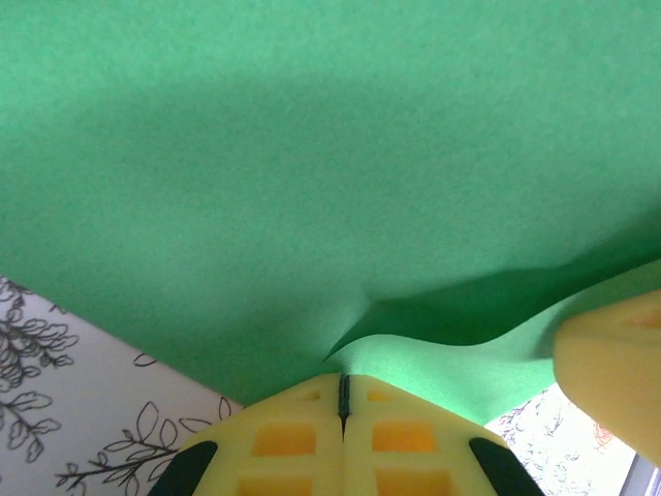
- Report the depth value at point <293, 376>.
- Approximately 8.7cm.
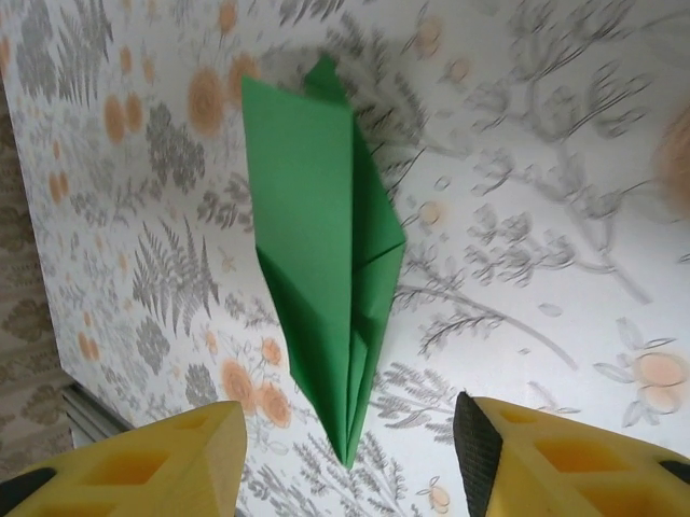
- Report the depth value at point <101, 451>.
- Approximately 6.8cm.
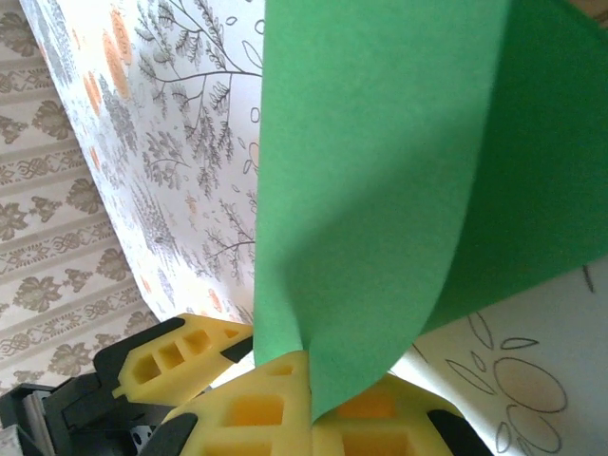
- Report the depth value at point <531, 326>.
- Approximately 6.3cm.
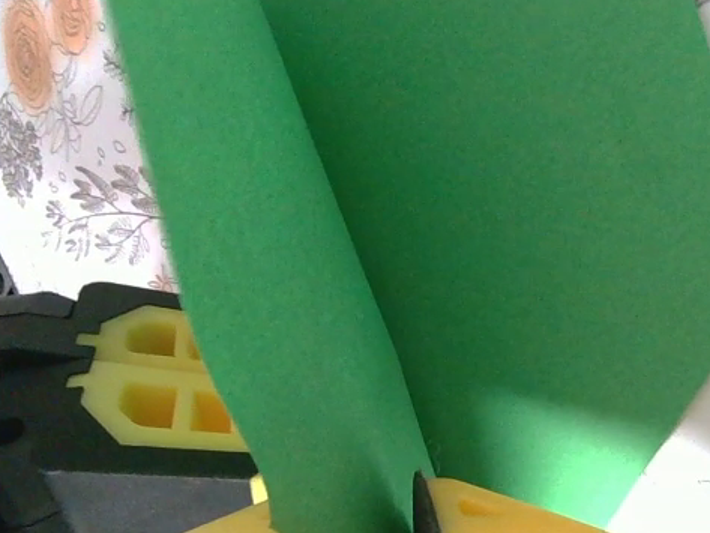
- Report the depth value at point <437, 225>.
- Approximately 11.6cm.
